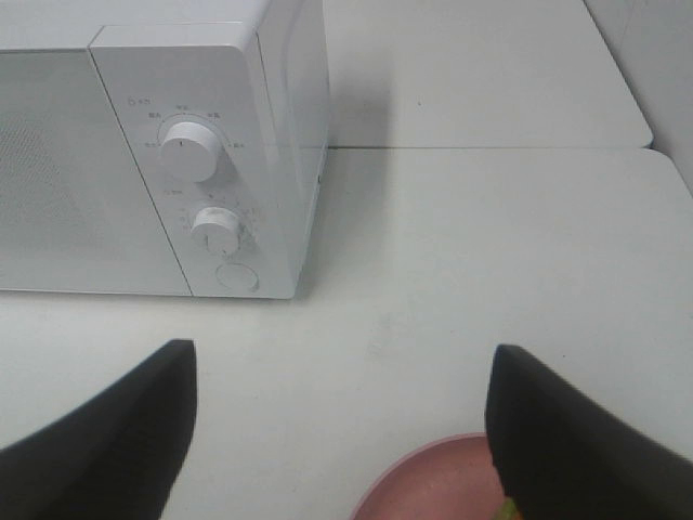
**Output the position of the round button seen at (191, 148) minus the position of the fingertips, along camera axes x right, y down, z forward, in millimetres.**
(-96, -87, 215)

